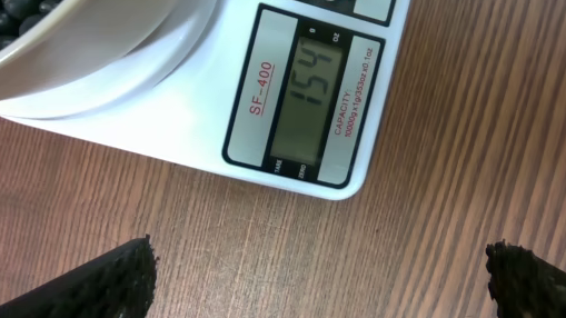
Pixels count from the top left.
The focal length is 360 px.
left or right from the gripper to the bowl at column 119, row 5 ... left
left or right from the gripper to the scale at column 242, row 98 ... left
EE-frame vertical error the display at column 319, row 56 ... 34 mm up
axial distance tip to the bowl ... 14 mm
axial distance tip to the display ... 81 mm
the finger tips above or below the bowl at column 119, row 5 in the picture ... below
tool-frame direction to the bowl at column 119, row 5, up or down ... up
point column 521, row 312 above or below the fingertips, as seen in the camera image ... below
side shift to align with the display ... 4 mm to the left
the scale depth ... 151 mm
